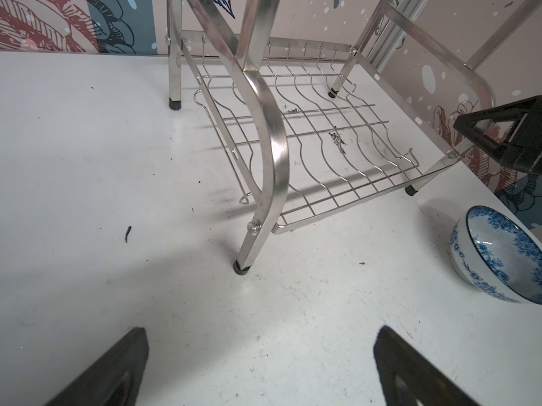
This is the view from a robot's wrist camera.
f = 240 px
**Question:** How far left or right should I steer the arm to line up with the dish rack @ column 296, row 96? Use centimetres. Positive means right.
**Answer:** 7.5

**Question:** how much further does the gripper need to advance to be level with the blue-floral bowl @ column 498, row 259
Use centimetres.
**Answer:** 19.2

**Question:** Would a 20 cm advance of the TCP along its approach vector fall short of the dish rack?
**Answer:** yes

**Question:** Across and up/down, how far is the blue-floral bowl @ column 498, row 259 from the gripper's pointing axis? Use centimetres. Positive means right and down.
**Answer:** [33.4, 12.3]

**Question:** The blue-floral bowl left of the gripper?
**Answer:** no

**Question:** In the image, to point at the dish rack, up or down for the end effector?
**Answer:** up

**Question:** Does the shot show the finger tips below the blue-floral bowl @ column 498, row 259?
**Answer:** yes

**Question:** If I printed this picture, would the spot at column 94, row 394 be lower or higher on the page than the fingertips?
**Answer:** lower

